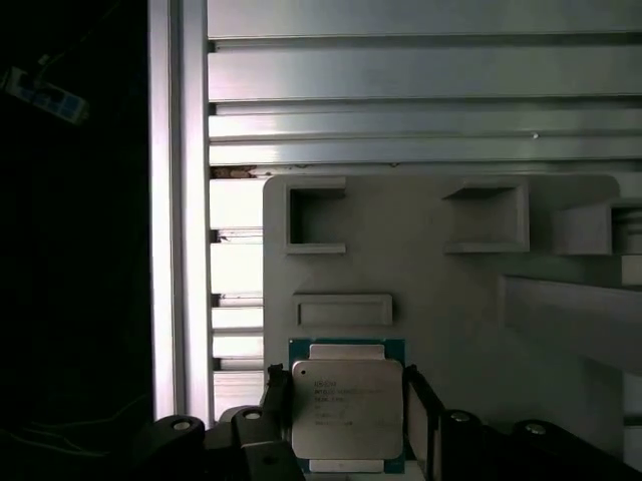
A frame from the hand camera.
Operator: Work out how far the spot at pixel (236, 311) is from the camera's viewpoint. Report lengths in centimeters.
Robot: Somewhere near 25 cm.
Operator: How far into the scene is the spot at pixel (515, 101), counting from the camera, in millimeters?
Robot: The depth is 246 mm.
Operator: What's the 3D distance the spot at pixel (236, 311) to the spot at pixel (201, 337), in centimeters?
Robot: Roughly 3 cm in a straight line.
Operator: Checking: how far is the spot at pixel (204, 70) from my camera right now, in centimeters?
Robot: The depth is 25 cm.
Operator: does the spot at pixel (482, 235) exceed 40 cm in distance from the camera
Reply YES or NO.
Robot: NO
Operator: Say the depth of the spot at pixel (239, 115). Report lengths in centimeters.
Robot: Estimated at 25 cm.
